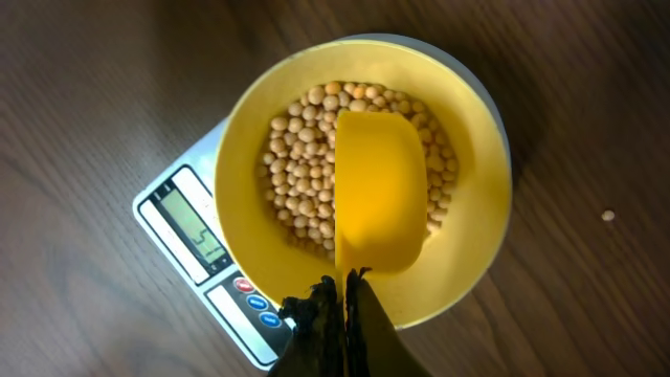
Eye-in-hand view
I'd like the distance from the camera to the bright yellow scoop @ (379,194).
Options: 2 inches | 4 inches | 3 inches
4 inches
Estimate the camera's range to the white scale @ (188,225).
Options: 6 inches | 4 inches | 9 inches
9 inches
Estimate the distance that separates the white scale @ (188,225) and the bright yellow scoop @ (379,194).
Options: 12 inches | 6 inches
6 inches
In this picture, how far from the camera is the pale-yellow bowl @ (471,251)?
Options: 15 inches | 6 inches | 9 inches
6 inches
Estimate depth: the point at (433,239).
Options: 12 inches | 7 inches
7 inches
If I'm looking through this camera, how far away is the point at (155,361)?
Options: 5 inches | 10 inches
10 inches
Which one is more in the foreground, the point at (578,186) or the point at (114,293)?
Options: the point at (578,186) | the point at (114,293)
the point at (578,186)
